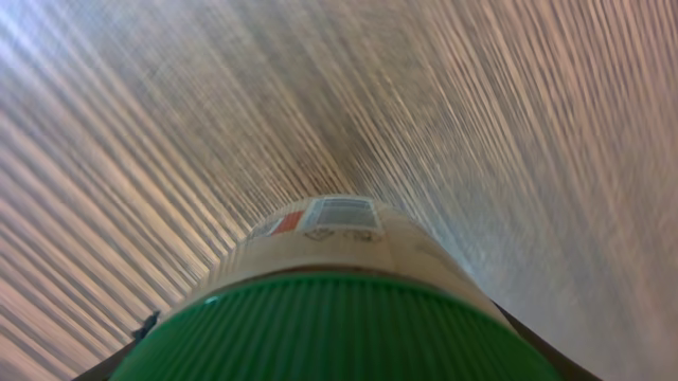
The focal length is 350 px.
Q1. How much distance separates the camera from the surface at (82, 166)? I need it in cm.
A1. 12.9 cm

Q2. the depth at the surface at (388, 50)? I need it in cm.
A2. 12.5 cm

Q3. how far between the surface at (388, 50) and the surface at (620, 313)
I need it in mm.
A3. 175 mm

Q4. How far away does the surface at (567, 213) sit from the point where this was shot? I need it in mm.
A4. 152 mm

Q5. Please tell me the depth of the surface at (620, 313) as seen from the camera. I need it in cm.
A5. 17.2 cm

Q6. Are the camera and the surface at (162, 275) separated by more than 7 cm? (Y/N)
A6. Y

